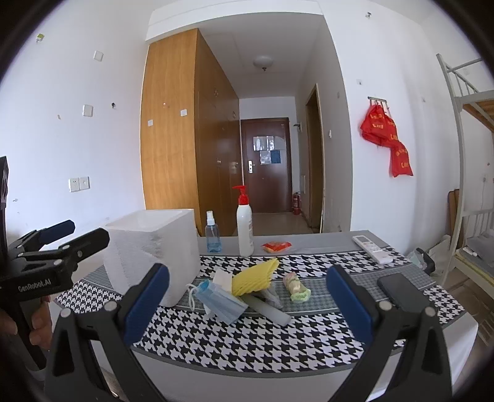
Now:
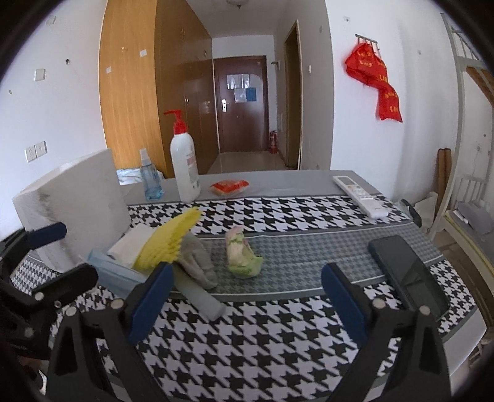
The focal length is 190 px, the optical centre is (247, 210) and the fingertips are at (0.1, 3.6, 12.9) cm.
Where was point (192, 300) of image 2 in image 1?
[268, 315]
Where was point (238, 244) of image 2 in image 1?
[297, 281]
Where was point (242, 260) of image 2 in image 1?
[300, 290]
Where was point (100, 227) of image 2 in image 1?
[186, 268]
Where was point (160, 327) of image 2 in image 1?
[246, 333]
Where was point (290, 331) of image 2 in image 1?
[331, 328]
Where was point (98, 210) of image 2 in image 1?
[185, 256]
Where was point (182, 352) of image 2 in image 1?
[266, 345]
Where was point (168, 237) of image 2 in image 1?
[263, 274]
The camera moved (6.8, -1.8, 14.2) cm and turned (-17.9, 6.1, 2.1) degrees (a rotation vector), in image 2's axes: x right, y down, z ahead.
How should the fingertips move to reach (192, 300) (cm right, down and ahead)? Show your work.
Match in image 1: (268, 315)
Lens distortion: too large to triangulate
Depth ≈ 18.8 cm
Right of the camera ≈ -6.1 cm
Down from the camera ≈ 10.0 cm
Offset = (right, down, depth) − fingertips = (-6.1, 10.0, 18.8) − (0.1, 3.6, 12.9) = (-6.2, 6.4, 5.9) cm
Between the fingers? no
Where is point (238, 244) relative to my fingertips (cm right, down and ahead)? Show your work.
Match in image 1: (297, 281)
Lens distortion: too large to triangulate
Depth ≈ 21.9 cm
Right of the camera = (x − centre x) × depth / focal length = (238 − 247) × 21.9 / 190 = -1.0 cm
Down from the camera = (y − centre y) × depth / focal length = (244 − 210) × 21.9 / 190 = 3.9 cm
Offset = (right, down, depth) − fingertips = (-1.0, 3.9, 21.9) − (0.1, 3.6, 12.9) = (-1.1, 0.3, 9.0) cm
Between the fingers? no
